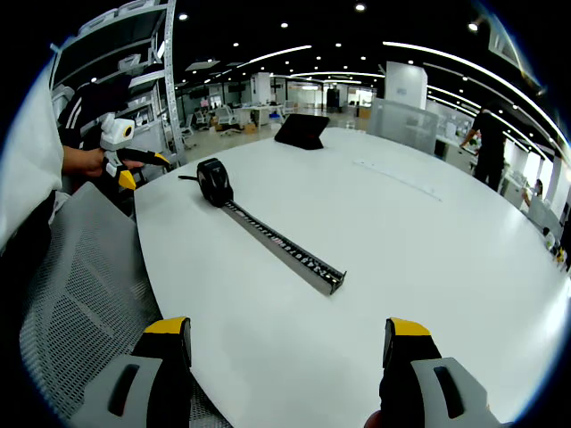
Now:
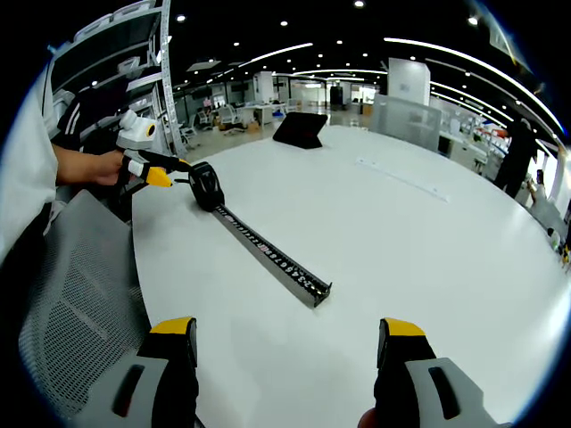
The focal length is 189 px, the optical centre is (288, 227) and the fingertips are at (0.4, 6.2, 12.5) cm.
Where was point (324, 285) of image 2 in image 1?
[339, 273]
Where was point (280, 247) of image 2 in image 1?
[293, 240]
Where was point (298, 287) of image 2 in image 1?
[313, 276]
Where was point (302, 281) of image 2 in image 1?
[318, 270]
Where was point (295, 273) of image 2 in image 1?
[311, 263]
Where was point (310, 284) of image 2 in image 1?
[325, 273]
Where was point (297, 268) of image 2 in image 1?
[312, 259]
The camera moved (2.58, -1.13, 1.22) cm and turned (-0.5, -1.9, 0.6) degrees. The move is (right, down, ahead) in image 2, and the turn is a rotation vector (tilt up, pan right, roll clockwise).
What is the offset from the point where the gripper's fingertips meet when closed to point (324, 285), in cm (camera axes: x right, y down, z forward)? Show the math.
Same point in image 1: (339, 273)
Lens distortion: small
Without the rotation = (339, 273) rotated by (0.5, 1.9, -0.6) degrees = (346, 271)
Parallax in x = 346 - 324 = 22 px
Pixels from centre = 346 - 288 = 58 px
Depth = (focal length × move right - pixels from centre × move ahead) / parallax = (189 × 2.58 - 58 × 1.22) / 22 = (487.62 - 70.76) / 22 = 416.86 / 22 = 18.9 cm
Right of the camera ≈ 3.8 cm
Down from the camera ≈ 6.1 cm
Offset = (right, down, depth) - fingertips = (3.8, 6.1, 18.9) - (0.4, 6.2, 12.5) = (3.4, -0.1, 6.4) cm
Would the fingertips close on that exact spot? no
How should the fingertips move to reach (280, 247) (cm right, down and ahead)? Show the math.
Same point in image 1: (293, 240)
Lens distortion: small
Without the rotation = (293, 240) rotated by (0.5, 1.9, -0.6) degrees = (299, 238)
Parallax in x = 299 - 280 = 19 px
Pixels from centre = 299 - 288 = 11 px
Depth = (focal length × move right - pixels from centre × move ahead) / parallax = (189 × 2.58 - 11 × 1.22) / 19 = (487.62 - 13.42) / 19 = 474.2 / 19 = 25.0 cm
Right of the camera = (x - centre x) × depth / focal length = (280 - 288) × 25.0 / 189 = -1.1 cm
Down from the camera = (y - centre y) × depth / focal length = (247 - 227) × 25.0 / 189 = 2.6 cm
Offset = (right, down, depth) - fingertips = (-1.1, 2.6, 25.0) - (0.4, 6.2, 12.5) = (-1.5, -3.6, 12.5) cm
Would the fingertips close on that exact spot? no
